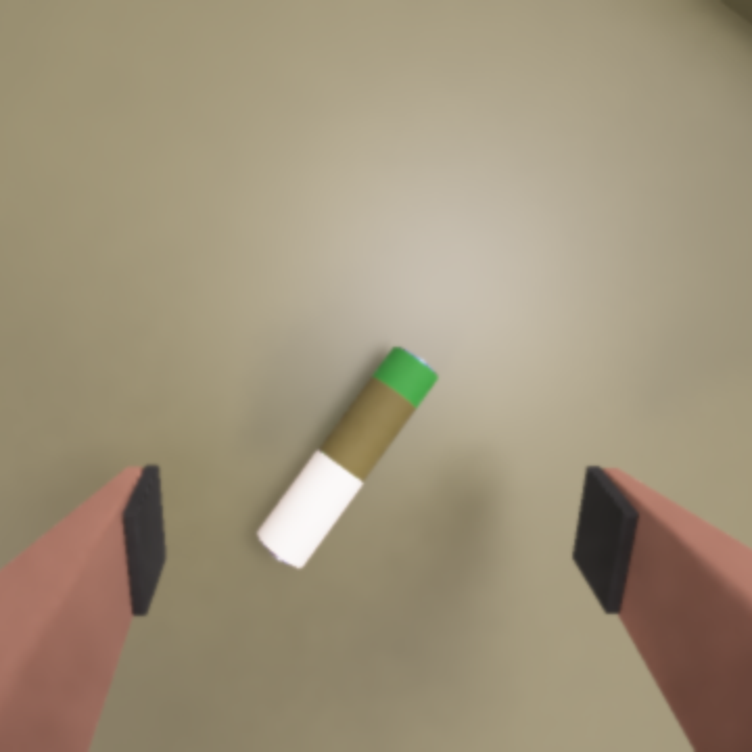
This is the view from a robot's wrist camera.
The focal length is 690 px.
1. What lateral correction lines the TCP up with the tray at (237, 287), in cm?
Left 2.4 cm
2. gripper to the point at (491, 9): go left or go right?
Right
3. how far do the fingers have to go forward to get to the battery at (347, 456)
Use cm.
1.5 cm
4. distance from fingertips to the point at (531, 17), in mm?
103 mm
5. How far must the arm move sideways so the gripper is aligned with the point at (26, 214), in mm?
Left 62 mm
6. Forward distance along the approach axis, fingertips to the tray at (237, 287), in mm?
33 mm
